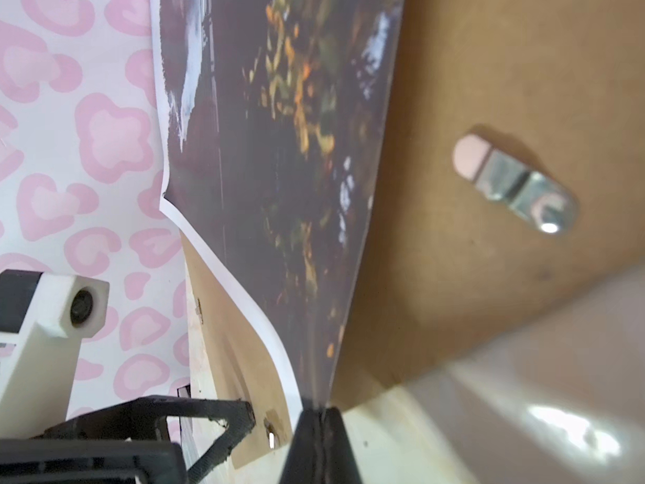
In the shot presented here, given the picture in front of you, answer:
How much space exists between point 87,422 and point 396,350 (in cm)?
18.5

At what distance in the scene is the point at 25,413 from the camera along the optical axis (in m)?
0.166

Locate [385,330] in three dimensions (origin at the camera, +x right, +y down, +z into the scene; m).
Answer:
(0.018, 0.024, 0.104)

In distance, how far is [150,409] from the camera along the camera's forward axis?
229mm

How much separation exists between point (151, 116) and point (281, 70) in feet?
1.148

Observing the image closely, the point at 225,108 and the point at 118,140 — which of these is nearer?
the point at 225,108

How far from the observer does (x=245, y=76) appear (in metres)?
0.139

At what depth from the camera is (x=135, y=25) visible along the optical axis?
1.183 feet

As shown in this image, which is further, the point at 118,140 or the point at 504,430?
the point at 118,140

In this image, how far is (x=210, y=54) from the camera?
0.590ft

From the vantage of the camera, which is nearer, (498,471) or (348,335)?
(498,471)

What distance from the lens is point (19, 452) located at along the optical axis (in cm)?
12.4

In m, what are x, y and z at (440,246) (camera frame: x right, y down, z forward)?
(0.027, 0.001, 0.082)

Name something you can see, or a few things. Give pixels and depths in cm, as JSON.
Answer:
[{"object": "metal turn clip", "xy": [515, 185], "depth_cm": 6.5}]

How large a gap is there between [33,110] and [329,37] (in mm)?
396

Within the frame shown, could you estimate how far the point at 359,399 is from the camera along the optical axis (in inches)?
4.81

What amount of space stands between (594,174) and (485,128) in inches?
0.77

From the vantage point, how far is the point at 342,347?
124mm
